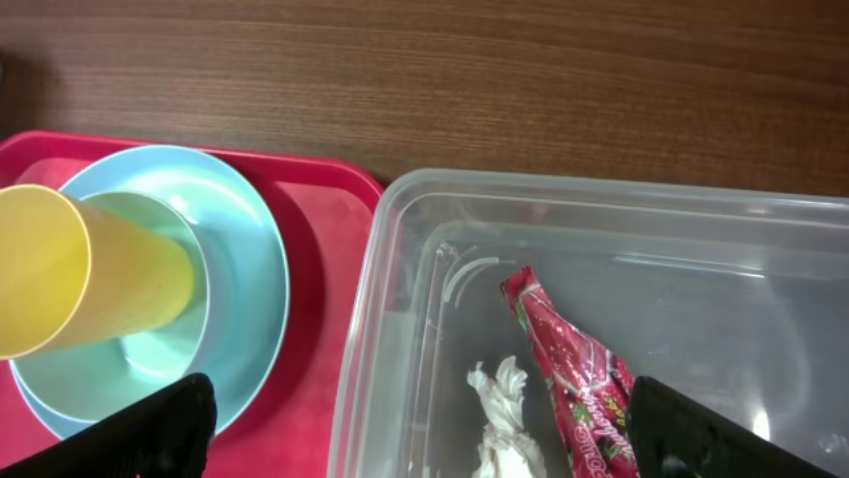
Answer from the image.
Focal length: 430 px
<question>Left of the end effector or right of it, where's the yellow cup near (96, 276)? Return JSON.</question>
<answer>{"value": "left"}</answer>
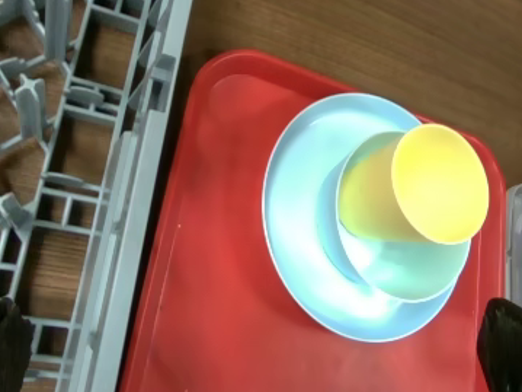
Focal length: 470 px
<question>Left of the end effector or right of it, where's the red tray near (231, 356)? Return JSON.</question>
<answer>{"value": "left"}</answer>
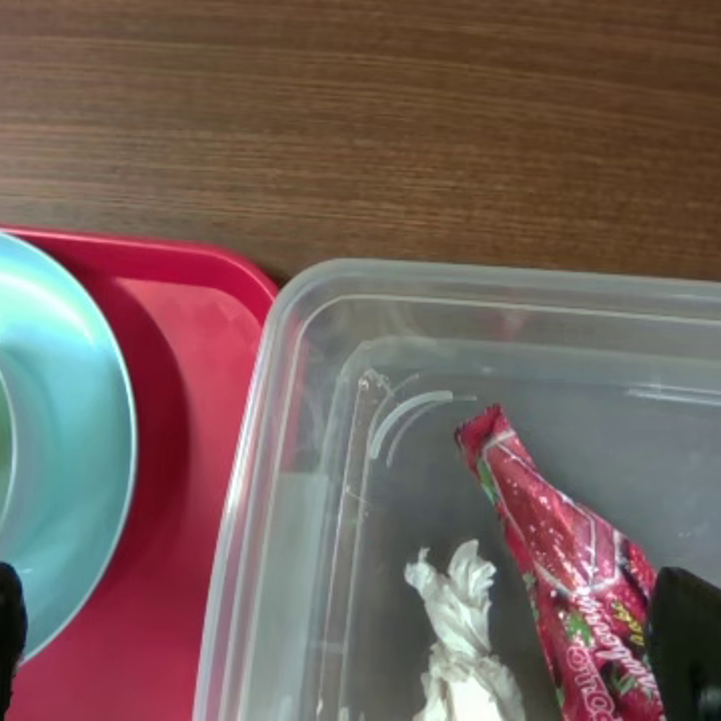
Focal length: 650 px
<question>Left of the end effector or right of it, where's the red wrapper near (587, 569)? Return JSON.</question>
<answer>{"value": "right"}</answer>
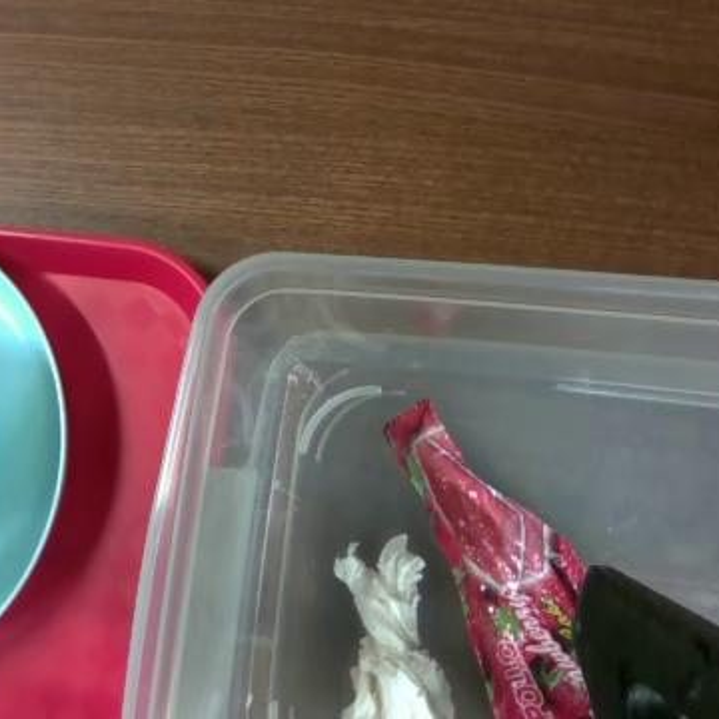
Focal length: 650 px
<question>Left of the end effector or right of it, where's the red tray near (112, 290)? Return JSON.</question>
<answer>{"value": "left"}</answer>
